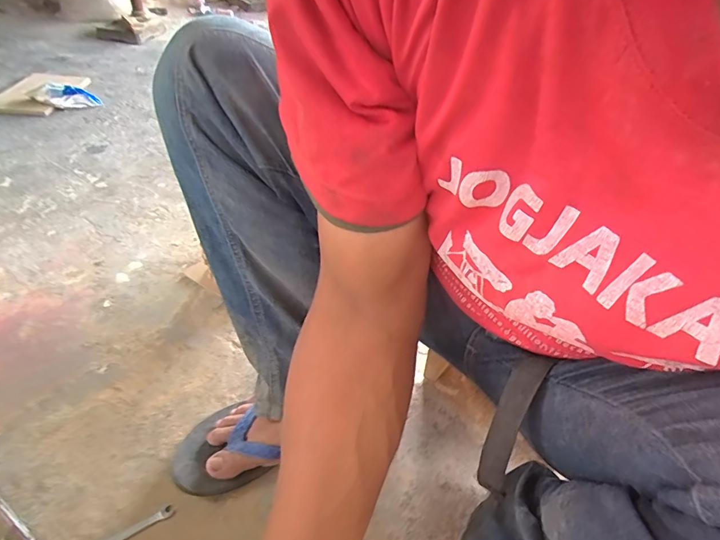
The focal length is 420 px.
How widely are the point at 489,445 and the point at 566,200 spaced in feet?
0.717

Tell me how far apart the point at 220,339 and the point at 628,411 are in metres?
0.586

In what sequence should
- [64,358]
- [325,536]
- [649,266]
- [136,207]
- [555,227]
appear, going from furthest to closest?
[136,207] > [64,358] > [325,536] > [555,227] > [649,266]

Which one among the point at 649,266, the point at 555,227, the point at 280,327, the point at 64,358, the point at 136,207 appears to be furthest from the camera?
the point at 136,207

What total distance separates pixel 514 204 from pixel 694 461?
12.9 cm

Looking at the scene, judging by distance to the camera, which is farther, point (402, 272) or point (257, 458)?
point (257, 458)

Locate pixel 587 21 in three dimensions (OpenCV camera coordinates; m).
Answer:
(0.077, -0.084, 0.143)

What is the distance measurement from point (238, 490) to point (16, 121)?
51.96 inches

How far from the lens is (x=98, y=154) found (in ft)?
3.649

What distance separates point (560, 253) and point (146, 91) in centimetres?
161.6

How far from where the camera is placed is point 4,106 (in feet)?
4.297

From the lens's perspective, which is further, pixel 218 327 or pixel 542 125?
pixel 218 327

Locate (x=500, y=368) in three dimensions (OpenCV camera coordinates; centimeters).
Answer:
(12.3, 8.7, 36.0)

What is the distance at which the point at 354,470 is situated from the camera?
31.0 cm

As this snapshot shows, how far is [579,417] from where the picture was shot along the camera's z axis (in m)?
0.255

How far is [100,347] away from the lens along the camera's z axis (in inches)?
25.85

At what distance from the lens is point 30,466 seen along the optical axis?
51.4 centimetres

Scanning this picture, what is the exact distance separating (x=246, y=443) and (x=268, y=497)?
67mm

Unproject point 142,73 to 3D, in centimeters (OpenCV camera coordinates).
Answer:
(-79.8, -72.1, 159.9)

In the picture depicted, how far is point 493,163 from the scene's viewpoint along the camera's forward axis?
7.80 inches

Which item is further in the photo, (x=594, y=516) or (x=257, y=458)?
(x=257, y=458)

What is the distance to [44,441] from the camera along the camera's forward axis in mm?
538

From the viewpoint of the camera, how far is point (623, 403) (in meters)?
0.219
